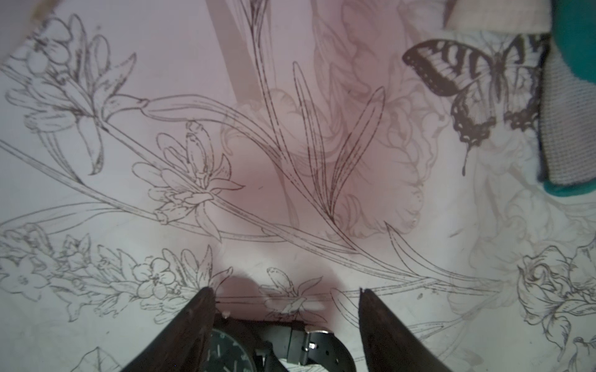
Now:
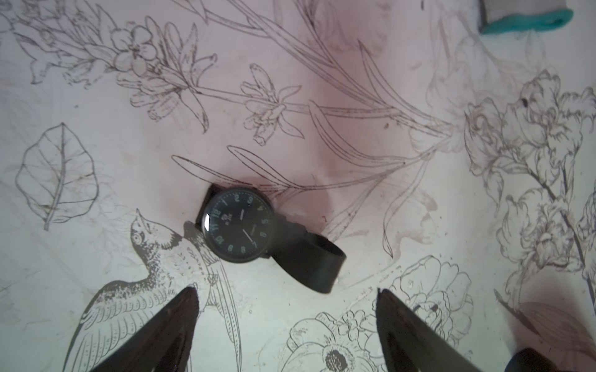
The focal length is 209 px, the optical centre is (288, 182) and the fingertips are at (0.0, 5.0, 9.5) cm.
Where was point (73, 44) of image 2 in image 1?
[100, 284]
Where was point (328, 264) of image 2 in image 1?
out of view
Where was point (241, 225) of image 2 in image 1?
out of view
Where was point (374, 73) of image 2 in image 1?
[404, 250]
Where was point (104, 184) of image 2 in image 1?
out of view
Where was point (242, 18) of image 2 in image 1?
[256, 229]
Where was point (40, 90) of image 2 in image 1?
[76, 325]
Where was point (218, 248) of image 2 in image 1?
out of view
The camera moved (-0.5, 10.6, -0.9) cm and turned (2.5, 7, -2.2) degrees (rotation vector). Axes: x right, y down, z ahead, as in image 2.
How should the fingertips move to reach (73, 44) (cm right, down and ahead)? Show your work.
Same point in image 1: (100, 284)
Lens distortion: small
Corrected for the turn = (100, 284) rotated by (-2.5, -7, 2.2) degrees = (37, 301)
Disparity in y = 301 - 44 = 257 px
Pixels from centre = 301 - 182 = 119 px
Depth = (focal length * move down - pixels from centre * move ahead) / disparity = (209 * 10.6 - 119 * (-0.9)) / 257 = (2215.4 - (-107.1)) / 257 = 2322.5 / 257 = 9.0 cm
Right of the camera ≈ -9.3 cm
Down from the camera ≈ -5.7 cm
Offset = (right, down, depth) - fingertips = (-9.3, -5.7, 9.0) - (0.0, 5.0, 9.5) = (-9.3, -10.7, -0.5) cm
Is that point where the fingertips would close? no
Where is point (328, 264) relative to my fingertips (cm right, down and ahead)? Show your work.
Same point in image 1: out of view, so can't triangulate
Depth by eye ≈ 10.6 cm
Right of the camera ≈ 2.0 cm
Down from the camera ≈ 3.9 cm
Offset = (right, down, depth) - fingertips = (2.0, 3.9, 10.6) - (0.0, 5.0, 9.5) = (2.0, -1.1, 1.1) cm
Is that point where the fingertips would close? maybe
